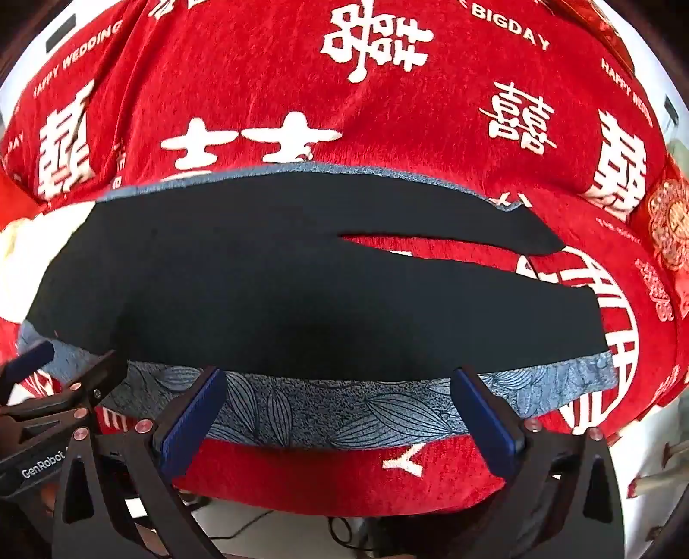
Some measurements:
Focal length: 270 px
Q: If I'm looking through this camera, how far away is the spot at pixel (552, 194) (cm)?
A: Roughly 43.2 cm from the viewpoint.
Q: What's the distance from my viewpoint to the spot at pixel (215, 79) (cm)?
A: 35.7 cm from the camera.
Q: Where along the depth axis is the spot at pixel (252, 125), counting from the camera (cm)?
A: Its depth is about 40.3 cm.
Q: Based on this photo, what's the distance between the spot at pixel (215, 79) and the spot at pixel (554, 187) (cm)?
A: It's about 74.9 cm.
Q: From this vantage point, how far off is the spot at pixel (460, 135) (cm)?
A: It's 41.9 cm away.
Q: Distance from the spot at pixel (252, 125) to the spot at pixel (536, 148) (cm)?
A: 56.9 cm
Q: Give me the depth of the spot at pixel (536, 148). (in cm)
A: Around 40.3 cm.
